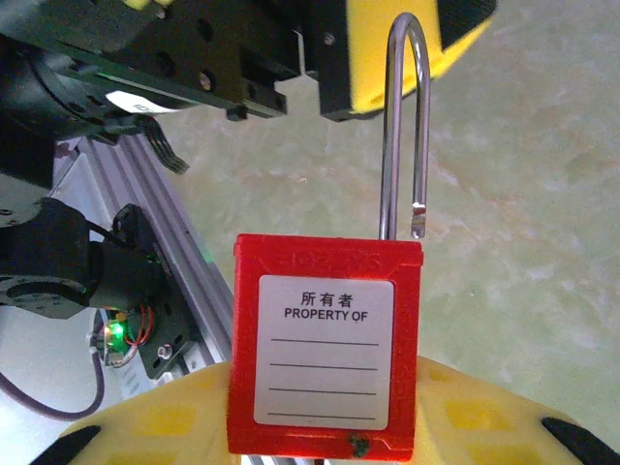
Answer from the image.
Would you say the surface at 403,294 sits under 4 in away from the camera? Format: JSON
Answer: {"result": true}
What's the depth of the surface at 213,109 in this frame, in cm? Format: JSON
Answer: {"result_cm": 41.9}
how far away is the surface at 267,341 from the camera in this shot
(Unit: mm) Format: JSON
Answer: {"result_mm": 74}
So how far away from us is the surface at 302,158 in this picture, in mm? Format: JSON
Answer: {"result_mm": 331}
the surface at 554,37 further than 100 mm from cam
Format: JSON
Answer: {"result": true}
